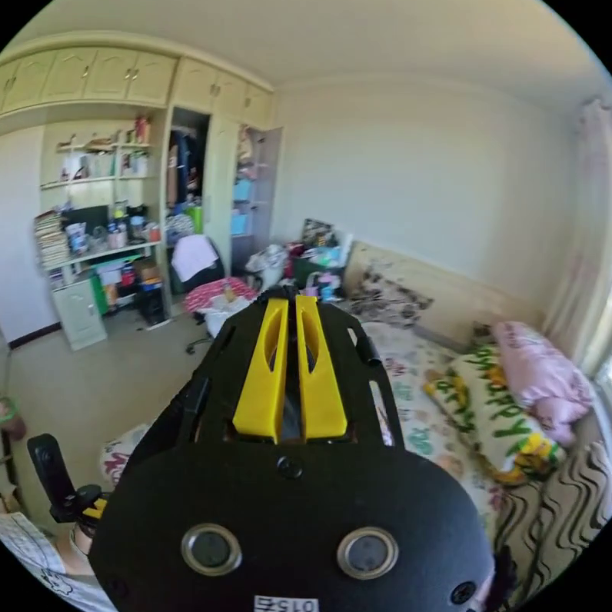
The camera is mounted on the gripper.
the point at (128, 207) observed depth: 1.661 m
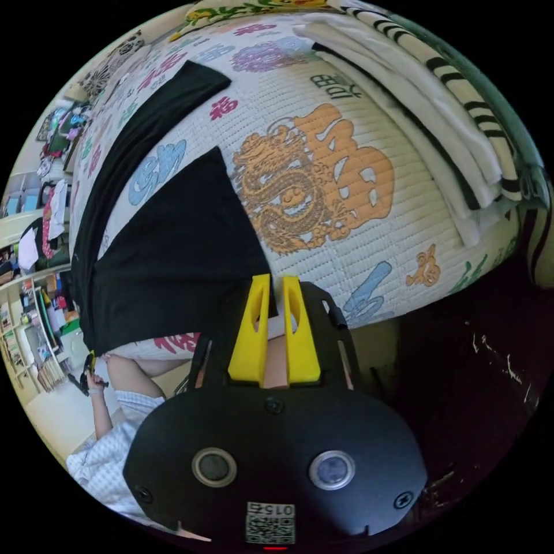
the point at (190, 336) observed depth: 0.248 m
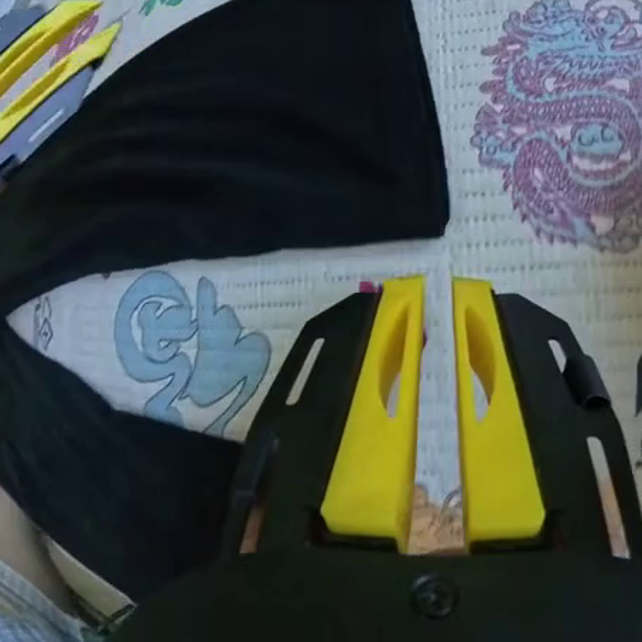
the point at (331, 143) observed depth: 0.217 m
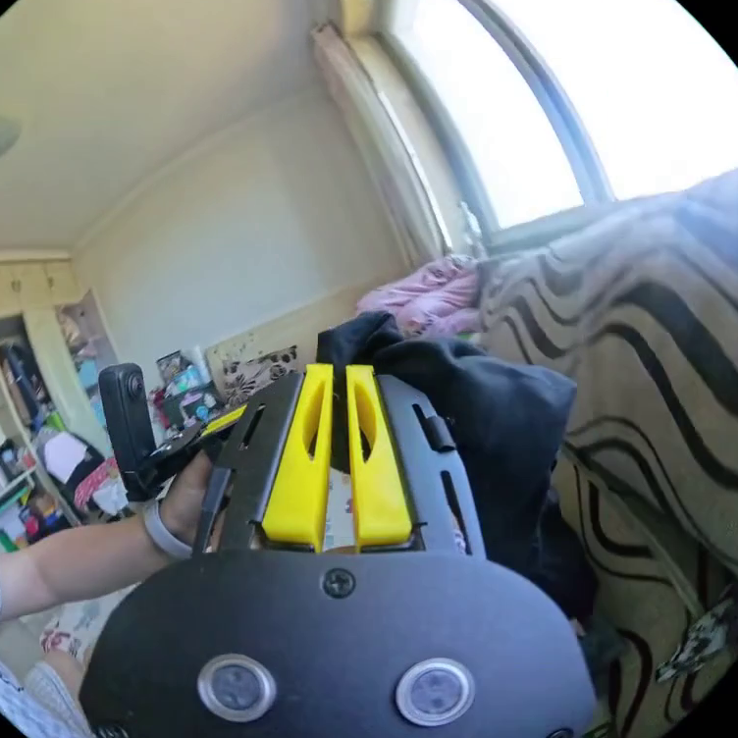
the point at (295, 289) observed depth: 2.181 m
